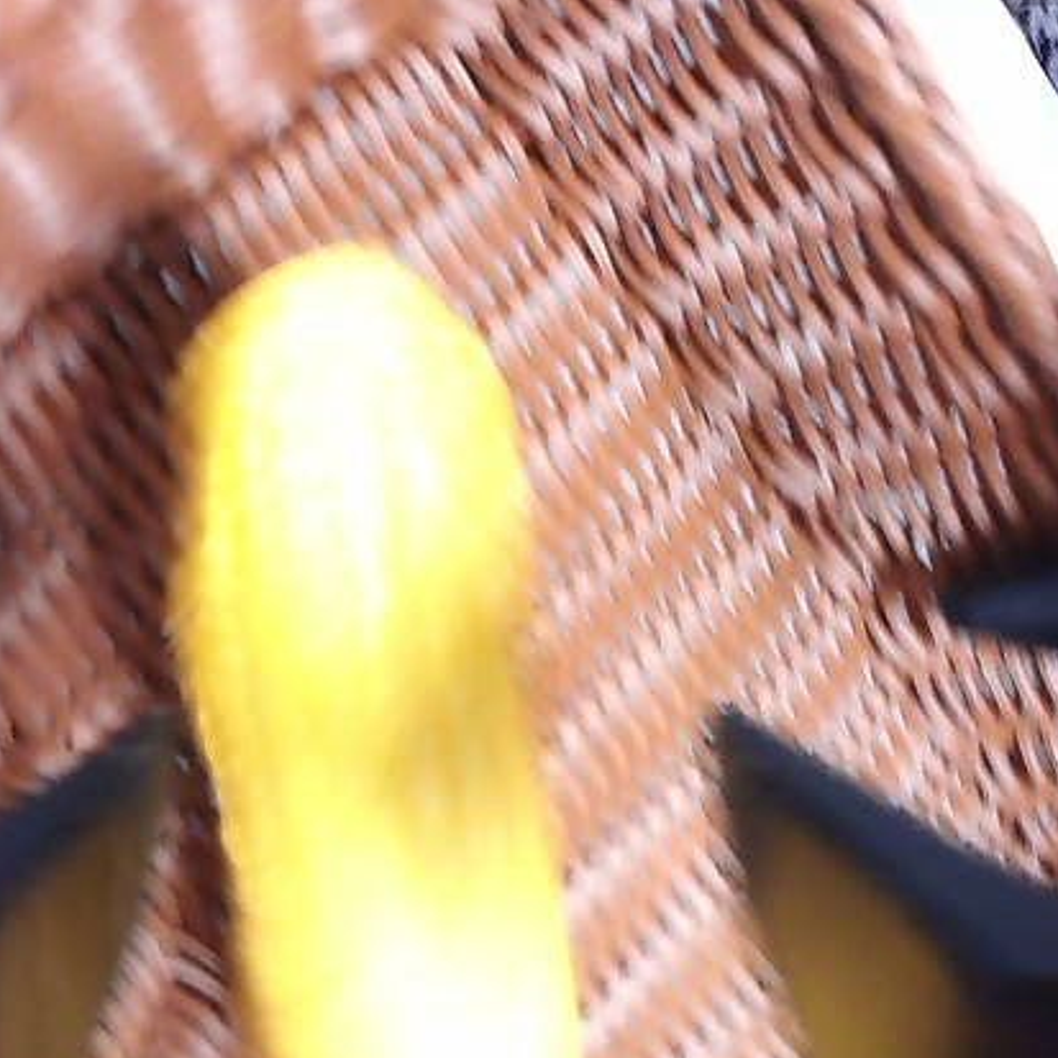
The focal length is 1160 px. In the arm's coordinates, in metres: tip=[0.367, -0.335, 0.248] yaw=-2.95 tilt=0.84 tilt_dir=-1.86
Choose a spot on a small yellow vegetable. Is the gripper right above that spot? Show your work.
Small yellow vegetable: pixel (362, 667)
Going straight down, the gripper lands at: (280, 799)
Error right in the picture: about 0.008 m
Error up in the picture: about 0.020 m
Picture right, in the arm's axes = (cos(yaw), sin(yaw)) = (cos(-2.95), sin(-2.95)) = (-0.982, -0.190)
Picture up, in the arm's axes = (-sin(yaw), cos(yaw)) = (0.190, -0.982)
Move = error right * picture right + error up * picture up = 0.008 * (-0.982, -0.190) + 0.020 * (0.190, -0.982) = (-0.004, -0.021) m
Target = tip + move = (0.367, -0.335) + (-0.004, -0.021) = (0.363, -0.356) m
Distance to move = sqrt((-0.004)^2 + (-0.021)^2) = 0.021 m
Lined up (within 0.02 m)? 0.021 >= 0.02, so no
